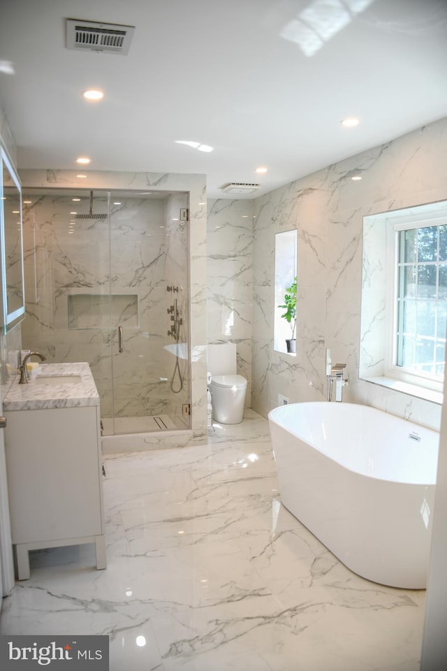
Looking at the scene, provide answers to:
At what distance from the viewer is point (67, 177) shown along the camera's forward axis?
474 cm

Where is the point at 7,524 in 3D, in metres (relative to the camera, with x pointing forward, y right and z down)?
(2.69, -1.07, 0.94)

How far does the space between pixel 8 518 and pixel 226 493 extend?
168 centimetres

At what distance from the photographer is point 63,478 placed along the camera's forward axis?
9.28 feet

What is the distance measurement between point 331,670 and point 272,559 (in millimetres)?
872

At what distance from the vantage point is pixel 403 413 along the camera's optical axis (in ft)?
12.1

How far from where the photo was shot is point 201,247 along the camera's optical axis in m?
5.02

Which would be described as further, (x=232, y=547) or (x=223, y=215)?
(x=223, y=215)

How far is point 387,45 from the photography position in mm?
2201

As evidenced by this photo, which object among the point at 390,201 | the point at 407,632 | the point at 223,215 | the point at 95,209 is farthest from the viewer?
the point at 223,215

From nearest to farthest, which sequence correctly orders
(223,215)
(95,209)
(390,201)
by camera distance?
(390,201) → (95,209) → (223,215)

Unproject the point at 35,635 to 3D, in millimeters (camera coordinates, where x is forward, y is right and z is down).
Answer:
(2371, -822, 1307)

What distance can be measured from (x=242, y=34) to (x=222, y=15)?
16cm

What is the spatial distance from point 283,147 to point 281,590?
2.89 m

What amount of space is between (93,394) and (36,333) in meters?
2.22

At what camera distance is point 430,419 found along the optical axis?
3424 millimetres

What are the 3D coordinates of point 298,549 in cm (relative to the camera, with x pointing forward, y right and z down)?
(314, 43, 124)

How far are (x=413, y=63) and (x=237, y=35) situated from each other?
2.66 ft

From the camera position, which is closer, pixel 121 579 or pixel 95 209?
pixel 121 579

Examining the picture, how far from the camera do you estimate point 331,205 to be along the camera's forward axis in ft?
14.8

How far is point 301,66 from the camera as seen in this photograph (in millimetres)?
2441

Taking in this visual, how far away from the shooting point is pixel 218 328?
6.35 meters

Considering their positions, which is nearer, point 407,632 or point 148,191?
point 407,632
